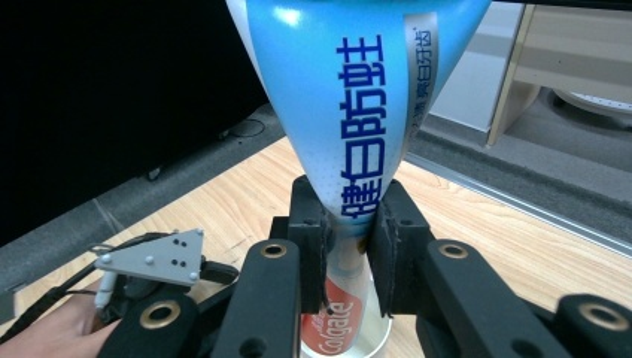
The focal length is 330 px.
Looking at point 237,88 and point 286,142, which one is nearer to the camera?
point 286,142

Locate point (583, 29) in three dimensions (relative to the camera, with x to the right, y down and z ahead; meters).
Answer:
(0.865, -0.482, 1.038)

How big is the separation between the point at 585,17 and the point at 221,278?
132.1 cm

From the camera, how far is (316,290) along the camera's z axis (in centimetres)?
8.0

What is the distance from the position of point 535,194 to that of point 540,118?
55.9 cm

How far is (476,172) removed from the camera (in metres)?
1.343

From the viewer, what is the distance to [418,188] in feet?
1.535

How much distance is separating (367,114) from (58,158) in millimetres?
1518

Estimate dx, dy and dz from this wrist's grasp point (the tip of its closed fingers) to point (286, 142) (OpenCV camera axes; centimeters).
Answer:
(-6.1, -7.3, 48.4)

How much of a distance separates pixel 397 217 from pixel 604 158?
1.664m

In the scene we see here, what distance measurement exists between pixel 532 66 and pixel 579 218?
0.564 m

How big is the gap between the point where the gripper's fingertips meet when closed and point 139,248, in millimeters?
195

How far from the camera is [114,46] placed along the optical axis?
117.4 cm

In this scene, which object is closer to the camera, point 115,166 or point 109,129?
point 109,129

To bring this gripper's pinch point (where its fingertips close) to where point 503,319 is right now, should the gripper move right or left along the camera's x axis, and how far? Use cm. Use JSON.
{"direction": "right", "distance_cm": 2.1}

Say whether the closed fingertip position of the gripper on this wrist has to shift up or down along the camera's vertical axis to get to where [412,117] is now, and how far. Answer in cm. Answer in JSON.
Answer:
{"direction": "up", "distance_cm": 1.9}

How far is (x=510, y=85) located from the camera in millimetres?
1244

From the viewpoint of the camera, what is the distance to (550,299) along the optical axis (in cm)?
32.7

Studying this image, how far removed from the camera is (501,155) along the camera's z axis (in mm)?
1365

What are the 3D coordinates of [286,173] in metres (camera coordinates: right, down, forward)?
(-0.046, -0.008, 0.526)

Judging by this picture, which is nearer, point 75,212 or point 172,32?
point 172,32

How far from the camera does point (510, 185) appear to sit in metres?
1.252

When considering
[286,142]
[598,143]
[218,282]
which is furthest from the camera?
[598,143]

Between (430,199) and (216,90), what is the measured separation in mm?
1324

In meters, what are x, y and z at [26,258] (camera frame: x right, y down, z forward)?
(-1.154, 0.320, 1.284)

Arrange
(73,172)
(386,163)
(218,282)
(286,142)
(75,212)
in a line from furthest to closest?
(75,212)
(73,172)
(286,142)
(218,282)
(386,163)

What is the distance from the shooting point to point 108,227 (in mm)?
1383
